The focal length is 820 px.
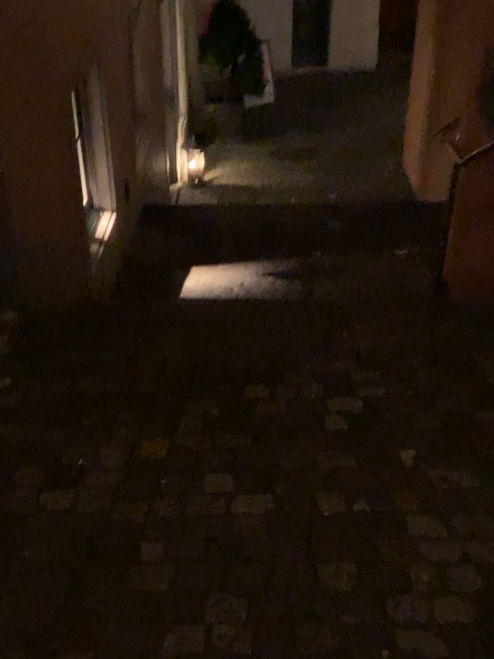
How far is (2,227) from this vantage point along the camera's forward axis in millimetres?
3048

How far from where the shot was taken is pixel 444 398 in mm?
2582

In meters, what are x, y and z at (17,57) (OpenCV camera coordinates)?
(-0.84, -1.00, 3.07)

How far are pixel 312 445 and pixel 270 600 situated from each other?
0.67 m

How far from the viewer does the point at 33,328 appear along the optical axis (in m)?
3.14

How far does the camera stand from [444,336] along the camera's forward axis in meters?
3.02

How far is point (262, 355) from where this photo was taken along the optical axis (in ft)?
9.44

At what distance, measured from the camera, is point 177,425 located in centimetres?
243

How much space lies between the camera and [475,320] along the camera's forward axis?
3.17m

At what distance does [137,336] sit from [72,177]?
3.77 ft

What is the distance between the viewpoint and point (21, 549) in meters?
1.89

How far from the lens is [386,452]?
2.29 m

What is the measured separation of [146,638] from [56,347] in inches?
60.4

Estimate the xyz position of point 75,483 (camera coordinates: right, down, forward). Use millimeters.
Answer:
(-453, 409, 2144)

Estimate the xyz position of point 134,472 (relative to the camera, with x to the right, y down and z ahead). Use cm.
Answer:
(-31, 39, 220)
